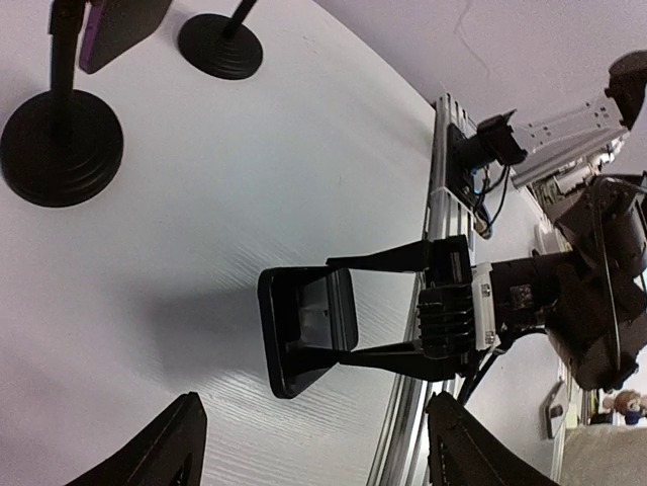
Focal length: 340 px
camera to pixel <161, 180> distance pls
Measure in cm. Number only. 27.7
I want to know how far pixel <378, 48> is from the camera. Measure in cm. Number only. 65.3
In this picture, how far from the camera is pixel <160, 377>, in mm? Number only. 222
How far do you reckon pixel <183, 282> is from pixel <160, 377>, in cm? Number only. 7.7
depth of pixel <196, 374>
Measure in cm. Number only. 23.9
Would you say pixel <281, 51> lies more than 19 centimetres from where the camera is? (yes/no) yes
